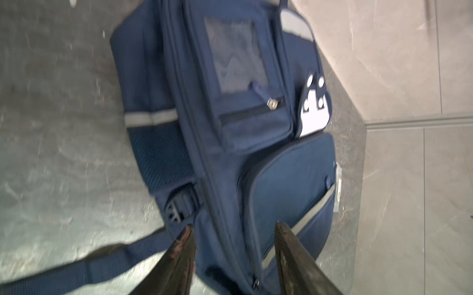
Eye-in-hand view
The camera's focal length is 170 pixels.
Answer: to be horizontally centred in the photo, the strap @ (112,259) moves right.
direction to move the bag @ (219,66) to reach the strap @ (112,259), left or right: left
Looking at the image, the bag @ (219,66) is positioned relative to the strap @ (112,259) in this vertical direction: up.
